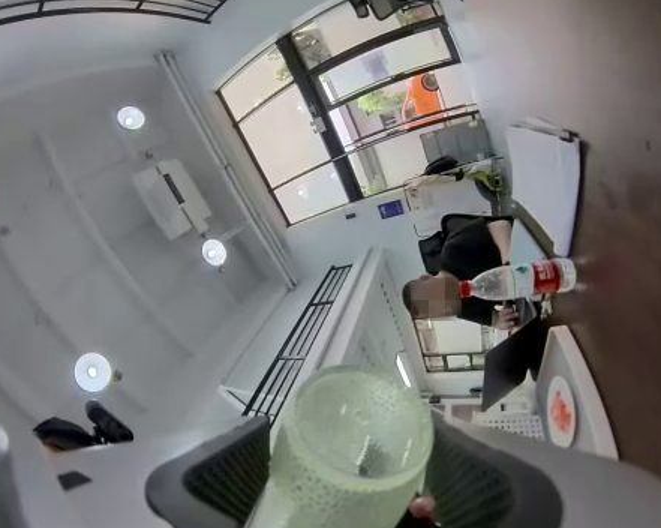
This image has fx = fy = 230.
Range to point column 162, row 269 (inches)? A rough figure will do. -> I'd say 151 in.
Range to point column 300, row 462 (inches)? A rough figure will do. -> I'd say 3 in.
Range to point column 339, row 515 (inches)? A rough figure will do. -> I'd say 2 in.
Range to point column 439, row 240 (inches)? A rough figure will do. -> I'd say 53 in.
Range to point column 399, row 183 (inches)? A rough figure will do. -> I'd say 153 in.
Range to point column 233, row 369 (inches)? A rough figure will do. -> I'd say 148 in.
